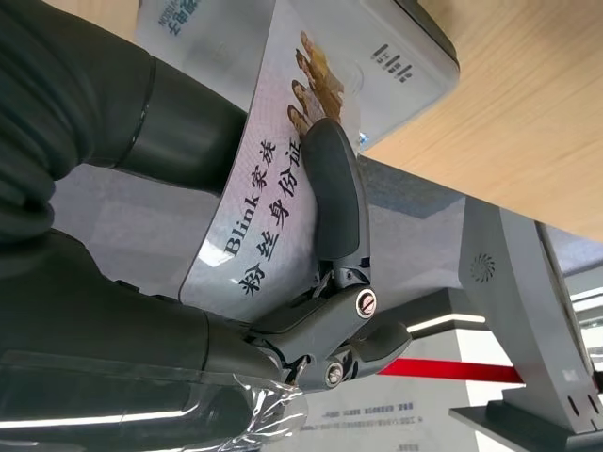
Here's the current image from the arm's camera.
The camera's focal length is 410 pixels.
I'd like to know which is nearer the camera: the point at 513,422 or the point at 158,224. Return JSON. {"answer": "point at 513,422"}
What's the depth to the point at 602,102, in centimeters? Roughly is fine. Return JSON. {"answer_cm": 23}
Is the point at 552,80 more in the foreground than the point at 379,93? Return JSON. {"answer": false}
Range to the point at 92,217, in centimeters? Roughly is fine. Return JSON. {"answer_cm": 197}
